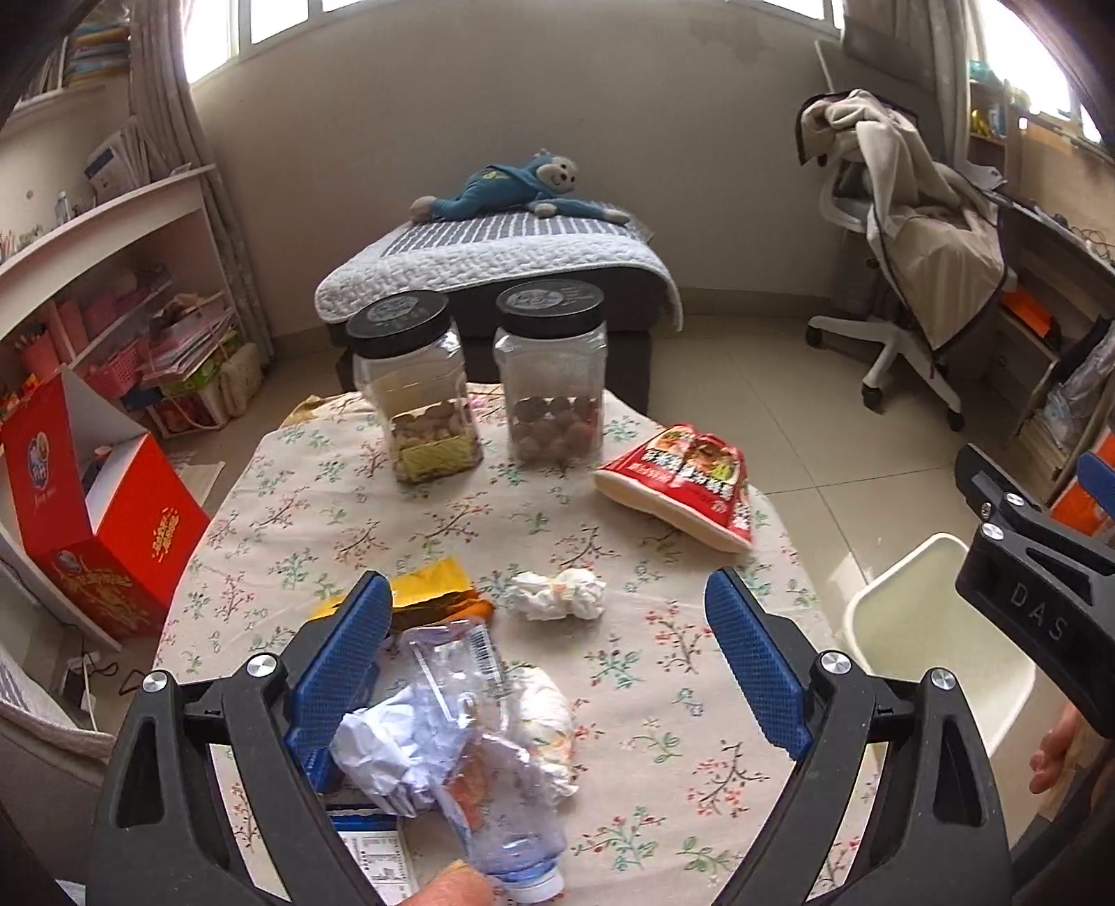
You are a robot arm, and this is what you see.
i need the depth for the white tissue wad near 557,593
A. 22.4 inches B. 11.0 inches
B
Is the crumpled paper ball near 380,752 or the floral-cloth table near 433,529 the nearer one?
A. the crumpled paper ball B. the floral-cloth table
A
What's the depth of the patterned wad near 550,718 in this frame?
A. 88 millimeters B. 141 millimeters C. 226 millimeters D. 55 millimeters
C
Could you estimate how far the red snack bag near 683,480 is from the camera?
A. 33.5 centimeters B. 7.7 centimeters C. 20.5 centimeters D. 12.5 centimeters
A
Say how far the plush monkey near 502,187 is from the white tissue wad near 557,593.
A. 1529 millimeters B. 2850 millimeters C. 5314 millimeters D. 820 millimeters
D
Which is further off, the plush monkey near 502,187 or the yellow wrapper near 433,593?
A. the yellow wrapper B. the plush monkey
B
